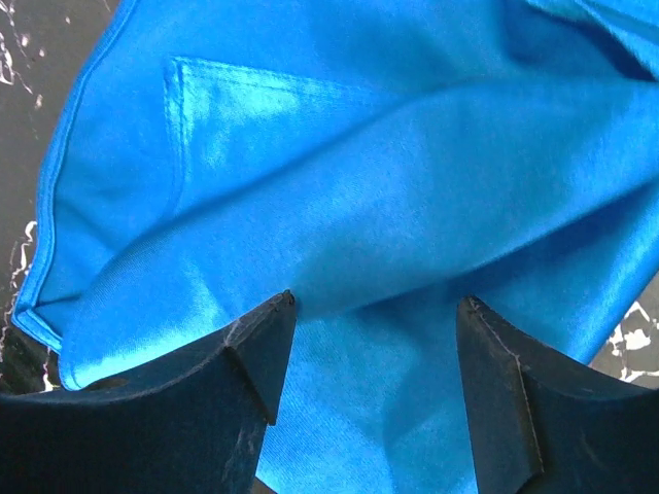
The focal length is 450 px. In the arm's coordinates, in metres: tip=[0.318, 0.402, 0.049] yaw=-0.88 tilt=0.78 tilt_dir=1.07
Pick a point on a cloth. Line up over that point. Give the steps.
Cloth: pixel (380, 154)
Going straight down, the gripper lands at: (371, 304)
Offset right in the image ≈ 0.004 m
Offset up in the image ≈ 0.049 m
Image right, in the arm's axes = (cos(yaw), sin(yaw)) = (cos(-0.88), sin(-0.88)) = (0.637, -0.771)
Image up, in the arm's axes = (-sin(yaw), cos(yaw)) = (0.771, 0.637)
Move = offset right · image right + offset up · image up = 0.004 · (0.637, -0.771) + 0.049 · (0.771, 0.637) = (0.040, 0.028) m
Goal = tip + move = (0.318, 0.402) + (0.040, 0.028) = (0.358, 0.430) m
Distance to move = √(0.040² + 0.028²) = 0.049 m
Lined up already (within 0.02 m)? 0.049 ≥ 0.02, so no
